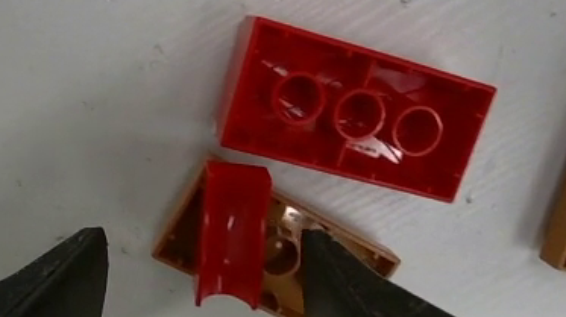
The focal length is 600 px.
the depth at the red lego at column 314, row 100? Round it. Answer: 6in.
